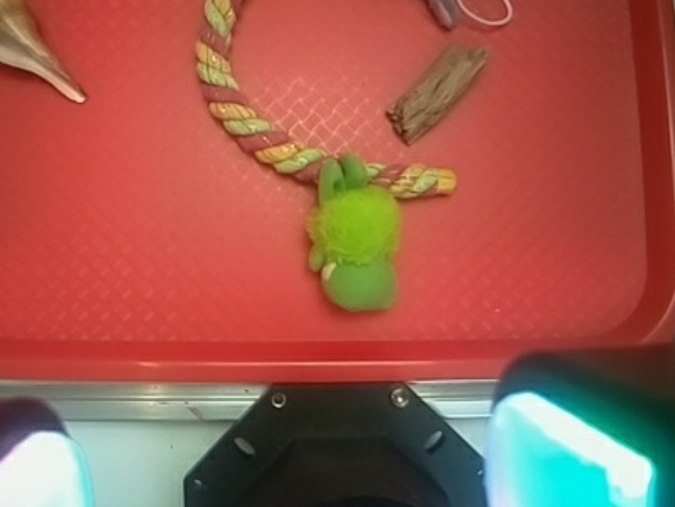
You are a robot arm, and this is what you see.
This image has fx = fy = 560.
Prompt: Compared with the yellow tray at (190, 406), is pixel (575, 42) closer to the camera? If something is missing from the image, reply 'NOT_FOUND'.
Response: NOT_FOUND

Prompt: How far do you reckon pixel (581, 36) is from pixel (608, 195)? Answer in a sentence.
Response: A straight line from pixel (581, 36) to pixel (608, 195) would be 0.088 m long.

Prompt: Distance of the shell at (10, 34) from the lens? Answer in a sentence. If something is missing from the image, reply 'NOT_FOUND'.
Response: By my estimate, the shell at (10, 34) is 0.251 m from the camera.

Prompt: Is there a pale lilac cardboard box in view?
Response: No

